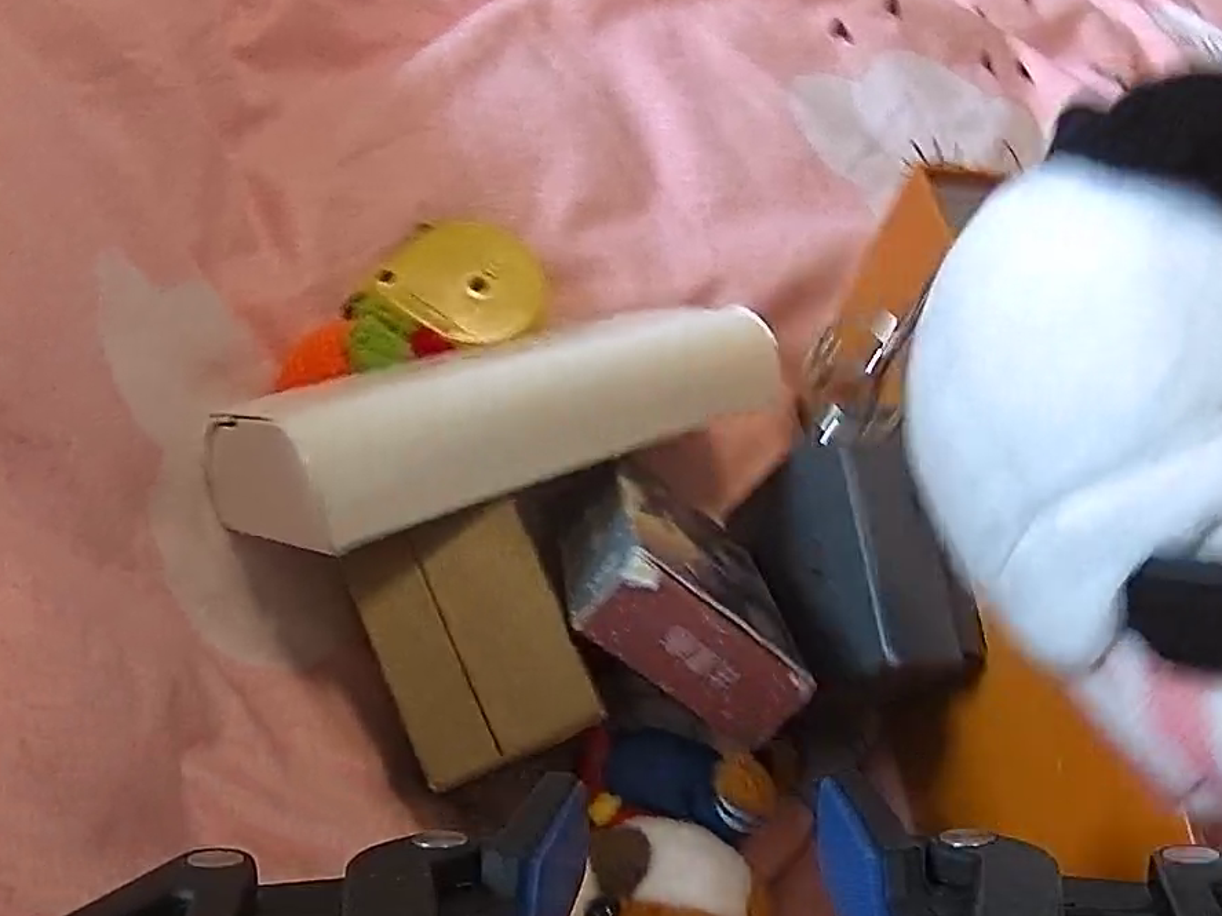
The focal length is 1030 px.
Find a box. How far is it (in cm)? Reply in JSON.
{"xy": [460, 610], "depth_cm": 22.4}
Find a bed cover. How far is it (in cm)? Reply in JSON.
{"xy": [47, 70], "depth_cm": 20.7}
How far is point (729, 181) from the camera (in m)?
0.383
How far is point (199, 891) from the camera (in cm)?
8.7
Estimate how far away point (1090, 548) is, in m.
0.140
